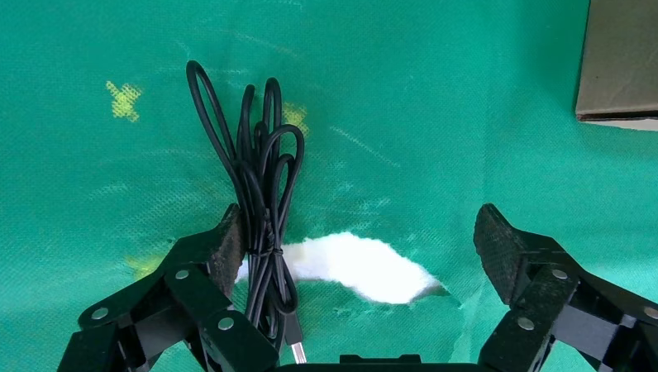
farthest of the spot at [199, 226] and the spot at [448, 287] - the spot at [448, 287]
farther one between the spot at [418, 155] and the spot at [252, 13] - the spot at [418, 155]
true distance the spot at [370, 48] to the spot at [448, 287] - 4.9 in
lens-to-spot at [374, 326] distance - 7.1 in
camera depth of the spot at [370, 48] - 6.4 in
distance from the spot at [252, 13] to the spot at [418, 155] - 3.8 in
